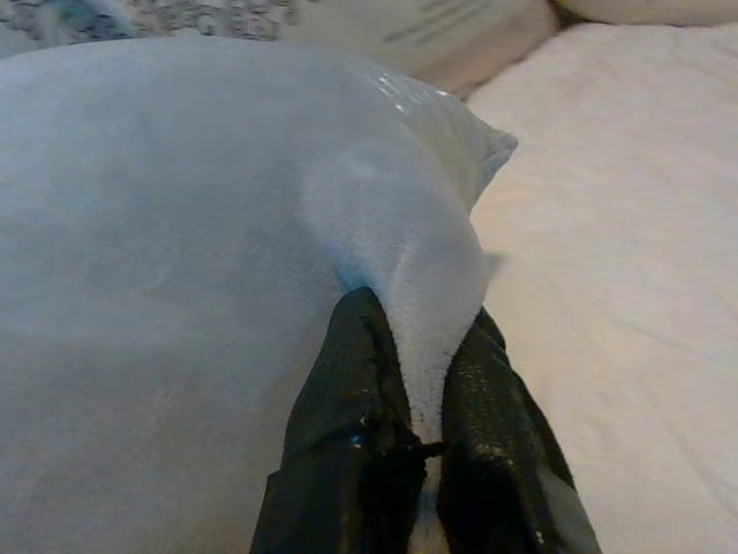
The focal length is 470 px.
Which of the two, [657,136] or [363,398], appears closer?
[363,398]

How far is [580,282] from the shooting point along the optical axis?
0.381 m

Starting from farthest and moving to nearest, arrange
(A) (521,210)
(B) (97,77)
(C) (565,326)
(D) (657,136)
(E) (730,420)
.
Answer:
(D) (657,136) → (A) (521,210) → (C) (565,326) → (E) (730,420) → (B) (97,77)

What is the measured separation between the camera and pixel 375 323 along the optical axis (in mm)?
74

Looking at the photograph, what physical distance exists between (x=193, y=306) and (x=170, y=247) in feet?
0.056

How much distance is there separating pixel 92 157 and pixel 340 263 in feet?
0.250

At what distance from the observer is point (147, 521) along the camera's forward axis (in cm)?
8.0

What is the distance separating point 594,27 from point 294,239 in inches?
45.03

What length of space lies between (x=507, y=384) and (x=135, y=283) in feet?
0.265

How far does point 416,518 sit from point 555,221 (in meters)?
0.433

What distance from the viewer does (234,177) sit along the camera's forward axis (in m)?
0.118

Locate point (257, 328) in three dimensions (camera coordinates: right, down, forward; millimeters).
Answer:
(-24, 12, 102)

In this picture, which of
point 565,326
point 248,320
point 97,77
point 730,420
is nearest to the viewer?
point 248,320

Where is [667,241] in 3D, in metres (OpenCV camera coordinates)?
(0.265, -0.028, 0.410)

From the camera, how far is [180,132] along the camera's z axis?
126mm

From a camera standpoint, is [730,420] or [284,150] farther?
[730,420]

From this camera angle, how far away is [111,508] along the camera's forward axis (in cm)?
8.0

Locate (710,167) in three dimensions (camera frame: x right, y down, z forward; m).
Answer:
(0.372, -0.114, 0.502)

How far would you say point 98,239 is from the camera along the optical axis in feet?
0.356

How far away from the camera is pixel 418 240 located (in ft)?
0.294

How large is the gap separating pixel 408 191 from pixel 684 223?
434mm

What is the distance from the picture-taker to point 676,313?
1.127 ft

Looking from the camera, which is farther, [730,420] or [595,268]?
[595,268]
